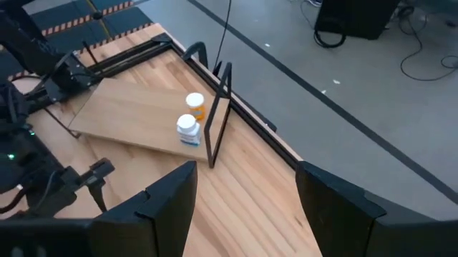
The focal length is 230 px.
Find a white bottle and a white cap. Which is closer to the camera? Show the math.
White bottle: pixel (188, 127), depth ~ 51.7 cm
White cap: pixel (195, 98), depth ~ 58.3 cm
Compare the depths: 51.7 < 58.3
Answer: white bottle
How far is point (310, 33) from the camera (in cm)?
231.5
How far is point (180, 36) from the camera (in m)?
2.326
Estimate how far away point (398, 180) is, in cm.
147.0
